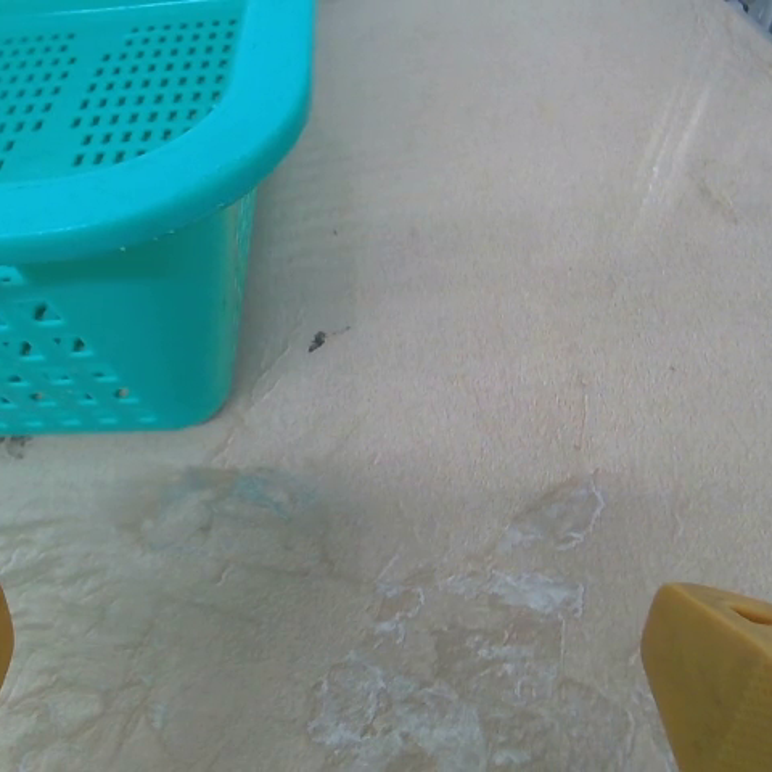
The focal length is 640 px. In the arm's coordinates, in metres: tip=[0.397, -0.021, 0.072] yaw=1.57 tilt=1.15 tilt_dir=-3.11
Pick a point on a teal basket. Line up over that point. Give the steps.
Teal basket: pixel (155, 111)
Going straight down, the gripper lands at: (344, 702)
Offset right in the picture ~ -0.082 m
Offset up in the picture ~ 0.244 m
Picture right, in the arm's axes = (cos(yaw), sin(yaw)) = (cos(1.57), sin(1.57)) = (0.001, 1.000)
Picture up, in the arm's axes = (-sin(yaw), cos(yaw)) = (-1.000, 0.001)
Move = offset right * picture right + offset up * picture up = -0.082 * (0.001, 1.000) + 0.244 * (-1.000, 0.001) = (-0.244, -0.082) m
Target = tip + move = (0.397, -0.021) + (-0.244, -0.082) = (0.153, -0.103) m
Distance to move = sqrt((-0.244)**2 + (-0.082)**2) = 0.257 m
Lined up to begin with (within 0.02 m)? 0.257 >= 0.02, so no
